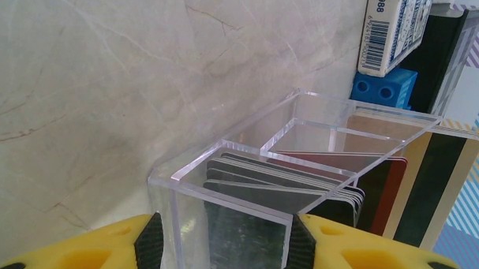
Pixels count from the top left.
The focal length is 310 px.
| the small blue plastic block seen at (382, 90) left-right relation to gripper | right |
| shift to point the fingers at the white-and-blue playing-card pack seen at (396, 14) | right: 0.11 m, then up: 0.04 m |
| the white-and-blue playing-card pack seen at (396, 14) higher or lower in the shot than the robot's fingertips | higher |
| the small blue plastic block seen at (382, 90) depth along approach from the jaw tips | 0.13 m |
